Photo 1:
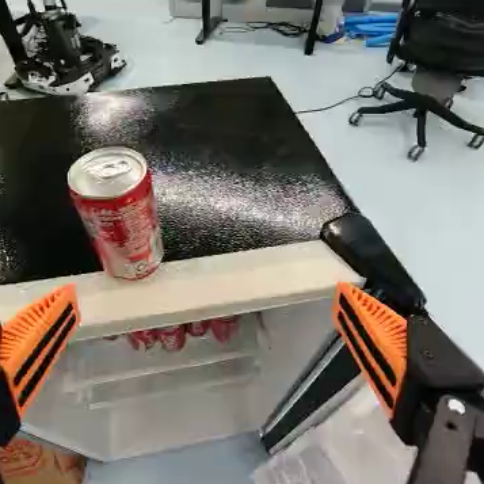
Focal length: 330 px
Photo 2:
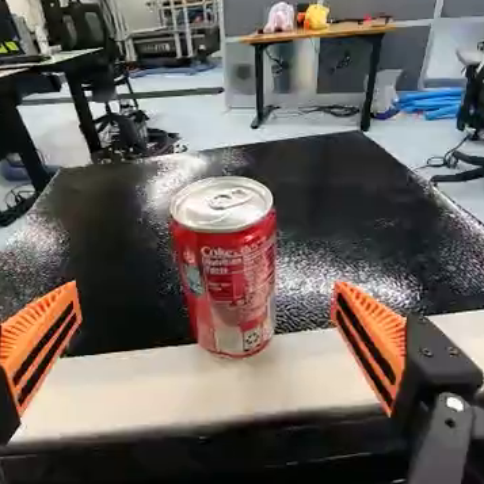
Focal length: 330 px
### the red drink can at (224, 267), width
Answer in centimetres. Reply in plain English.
Roughly 5.4 centimeters.

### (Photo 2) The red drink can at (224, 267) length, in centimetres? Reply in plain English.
I'd say 11.2 centimeters.

